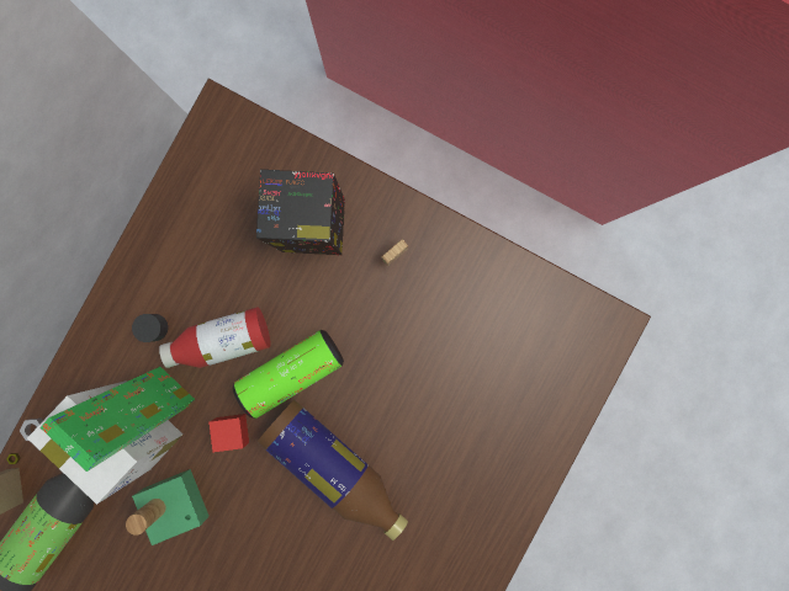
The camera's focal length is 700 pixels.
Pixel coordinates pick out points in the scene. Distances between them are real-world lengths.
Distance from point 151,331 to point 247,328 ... 0.126 m
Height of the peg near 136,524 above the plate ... 0.068 m
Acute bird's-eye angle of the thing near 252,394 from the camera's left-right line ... 31 degrees
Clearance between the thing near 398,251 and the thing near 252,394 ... 0.114 m
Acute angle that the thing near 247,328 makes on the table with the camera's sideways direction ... 16 degrees
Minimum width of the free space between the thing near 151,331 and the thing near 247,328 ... 0.010 m
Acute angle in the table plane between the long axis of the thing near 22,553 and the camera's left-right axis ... 53 degrees
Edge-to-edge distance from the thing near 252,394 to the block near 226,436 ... 0.011 m
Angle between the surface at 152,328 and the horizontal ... 1 degree
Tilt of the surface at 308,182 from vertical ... 90 degrees
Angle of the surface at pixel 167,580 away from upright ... 90 degrees
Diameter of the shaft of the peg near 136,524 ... 0.023 m
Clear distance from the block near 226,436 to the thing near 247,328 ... 0.067 m
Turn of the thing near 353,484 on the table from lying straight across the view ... 41 degrees
